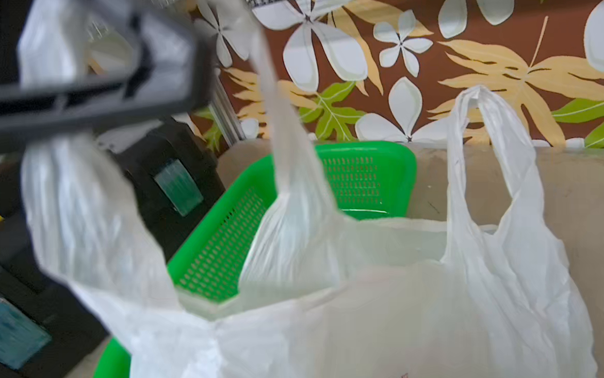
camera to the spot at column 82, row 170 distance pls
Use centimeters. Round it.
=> roughly 10 cm
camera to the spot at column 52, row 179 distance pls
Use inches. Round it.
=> roughly 4 in
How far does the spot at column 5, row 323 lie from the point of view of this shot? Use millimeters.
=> roughly 422 mm
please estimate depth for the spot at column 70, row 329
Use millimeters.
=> roughly 480 mm
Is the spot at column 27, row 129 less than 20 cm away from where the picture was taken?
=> yes
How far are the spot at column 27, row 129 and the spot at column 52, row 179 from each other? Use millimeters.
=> roughly 17 mm
